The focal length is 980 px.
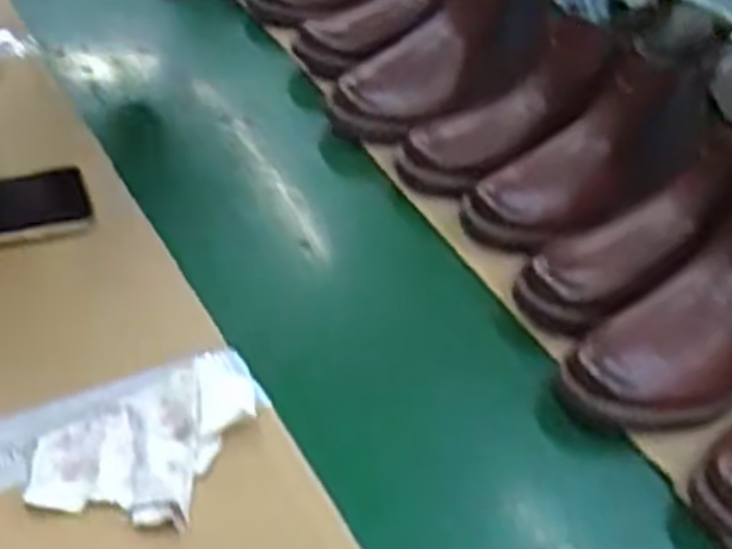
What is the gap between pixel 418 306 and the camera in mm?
902

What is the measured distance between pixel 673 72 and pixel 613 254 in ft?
0.597

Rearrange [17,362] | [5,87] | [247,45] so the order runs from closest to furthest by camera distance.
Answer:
[17,362], [5,87], [247,45]

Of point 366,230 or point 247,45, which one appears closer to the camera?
point 366,230

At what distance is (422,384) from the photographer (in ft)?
2.795

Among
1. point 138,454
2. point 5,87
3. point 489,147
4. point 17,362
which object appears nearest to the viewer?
point 138,454

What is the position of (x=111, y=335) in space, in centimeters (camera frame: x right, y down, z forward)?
(-20.6, 5.0, 76.7)

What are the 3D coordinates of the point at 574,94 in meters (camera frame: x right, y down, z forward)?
(0.183, -0.161, 0.915)

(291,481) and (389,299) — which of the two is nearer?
(291,481)

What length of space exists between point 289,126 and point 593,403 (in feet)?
1.506

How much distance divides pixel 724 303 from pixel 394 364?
0.271m

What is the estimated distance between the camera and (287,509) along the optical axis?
617mm

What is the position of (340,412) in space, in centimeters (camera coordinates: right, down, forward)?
(-2.5, 12.8, 90.9)

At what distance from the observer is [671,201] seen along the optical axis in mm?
837

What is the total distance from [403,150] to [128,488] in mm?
460

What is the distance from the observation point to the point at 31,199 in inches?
31.08

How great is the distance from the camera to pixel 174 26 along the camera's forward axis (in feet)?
3.922

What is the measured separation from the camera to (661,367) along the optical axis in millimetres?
755

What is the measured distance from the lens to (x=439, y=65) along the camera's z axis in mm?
991

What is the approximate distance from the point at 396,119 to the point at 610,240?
10.70 inches

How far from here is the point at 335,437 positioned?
89.0cm

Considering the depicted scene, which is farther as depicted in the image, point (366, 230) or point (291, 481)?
point (366, 230)

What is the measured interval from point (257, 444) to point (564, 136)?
0.431 metres
